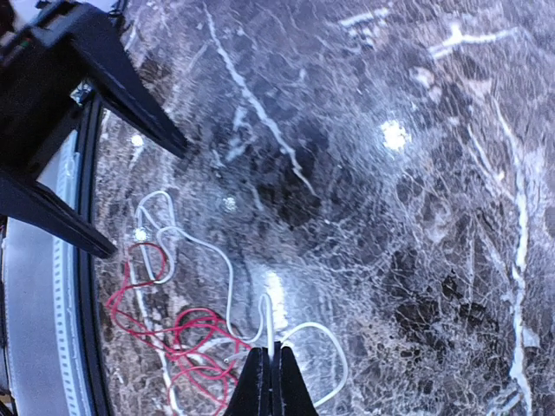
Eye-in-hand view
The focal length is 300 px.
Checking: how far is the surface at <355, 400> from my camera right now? 5.2 in.
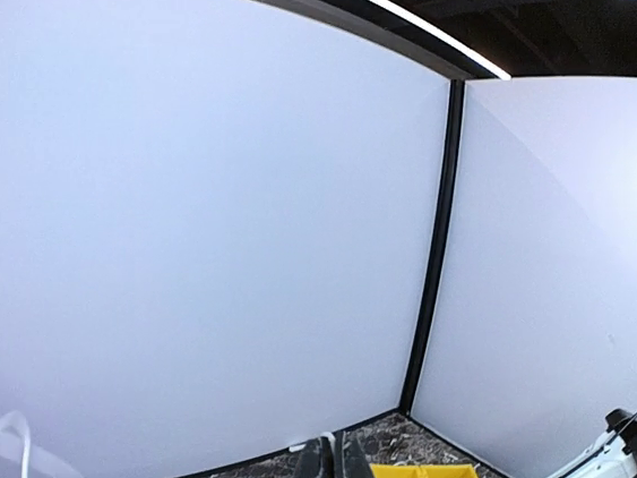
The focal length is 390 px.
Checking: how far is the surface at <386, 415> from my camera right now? 39.9 in.
